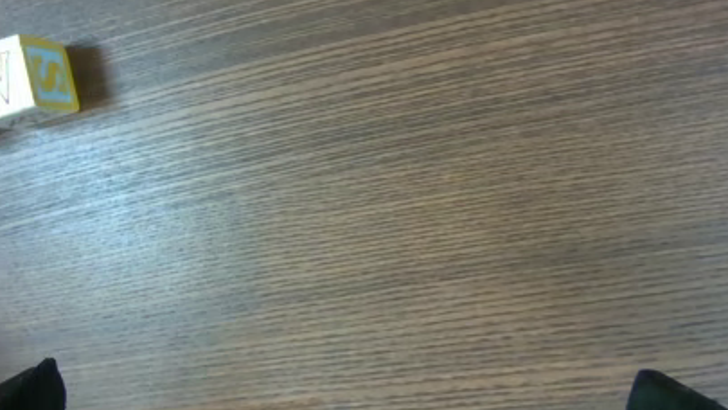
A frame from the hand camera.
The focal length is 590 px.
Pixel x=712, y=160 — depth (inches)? Its depth is about 8.5 inches.
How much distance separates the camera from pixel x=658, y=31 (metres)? 0.216 metres, roughly.
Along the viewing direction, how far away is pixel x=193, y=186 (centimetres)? Its depth is about 24.4 centimetres.
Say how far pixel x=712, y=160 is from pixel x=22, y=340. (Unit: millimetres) I'd say 297 millimetres.
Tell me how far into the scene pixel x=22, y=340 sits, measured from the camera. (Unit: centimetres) Its depth is about 26.1 centimetres.
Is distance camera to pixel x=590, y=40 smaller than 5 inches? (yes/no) No.
